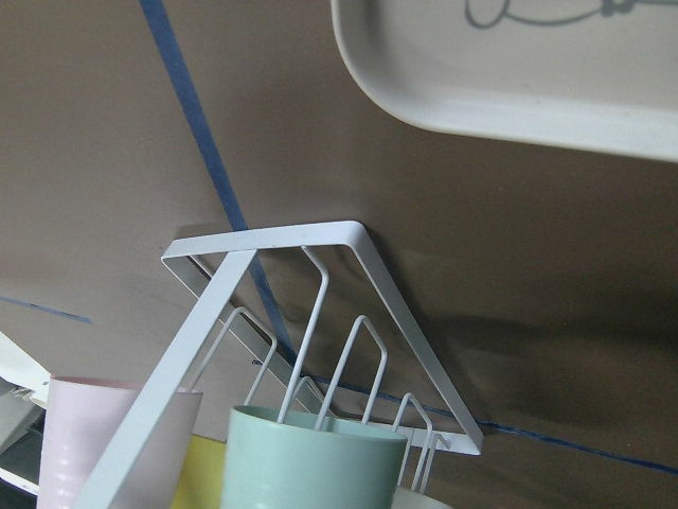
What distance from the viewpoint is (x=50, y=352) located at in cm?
57.5

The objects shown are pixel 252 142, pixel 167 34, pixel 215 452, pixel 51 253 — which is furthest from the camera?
pixel 51 253

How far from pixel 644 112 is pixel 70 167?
10.59 inches

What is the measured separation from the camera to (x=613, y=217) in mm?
181

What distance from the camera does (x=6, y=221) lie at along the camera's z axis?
0.348m

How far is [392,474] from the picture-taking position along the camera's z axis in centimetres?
19.3

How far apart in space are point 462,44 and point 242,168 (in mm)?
115

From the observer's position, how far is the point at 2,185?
0.310 m

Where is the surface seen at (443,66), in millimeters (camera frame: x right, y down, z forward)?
(33, -60, 155)

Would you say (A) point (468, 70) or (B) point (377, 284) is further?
(B) point (377, 284)

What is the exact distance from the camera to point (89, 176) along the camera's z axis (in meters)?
0.271

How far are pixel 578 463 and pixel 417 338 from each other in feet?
0.573

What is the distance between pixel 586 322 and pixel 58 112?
0.271 meters

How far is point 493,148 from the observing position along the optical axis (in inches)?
6.91

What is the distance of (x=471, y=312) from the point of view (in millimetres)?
253

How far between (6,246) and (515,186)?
380 mm

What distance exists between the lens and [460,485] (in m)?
0.462

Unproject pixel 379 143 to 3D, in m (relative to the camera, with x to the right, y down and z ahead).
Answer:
(0.015, -0.044, 0.190)

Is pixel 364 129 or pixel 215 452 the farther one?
pixel 215 452

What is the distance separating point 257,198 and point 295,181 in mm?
27

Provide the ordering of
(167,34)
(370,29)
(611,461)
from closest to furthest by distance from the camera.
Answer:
1. (370,29)
2. (167,34)
3. (611,461)

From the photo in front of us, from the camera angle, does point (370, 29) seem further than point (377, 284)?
No

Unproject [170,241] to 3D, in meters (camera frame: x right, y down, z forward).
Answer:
(-0.102, -0.010, 0.296)
